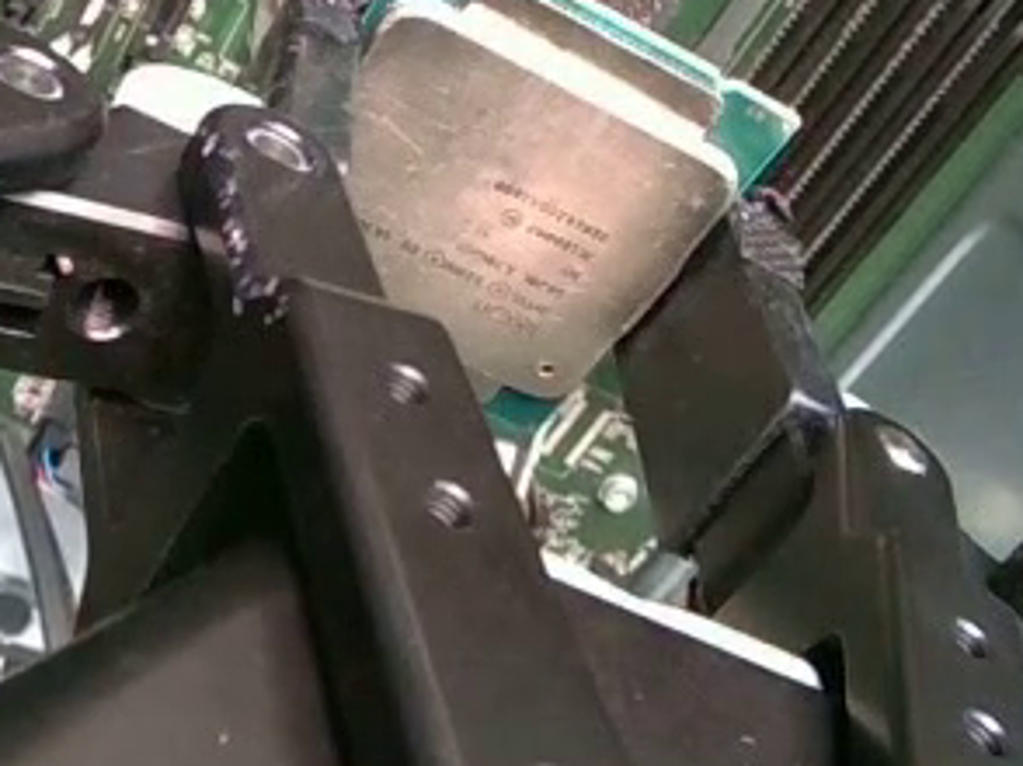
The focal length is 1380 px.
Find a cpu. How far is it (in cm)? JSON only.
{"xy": [534, 214], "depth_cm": 14.8}
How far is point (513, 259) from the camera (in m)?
0.150
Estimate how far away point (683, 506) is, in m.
0.136
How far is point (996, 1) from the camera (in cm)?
22.3
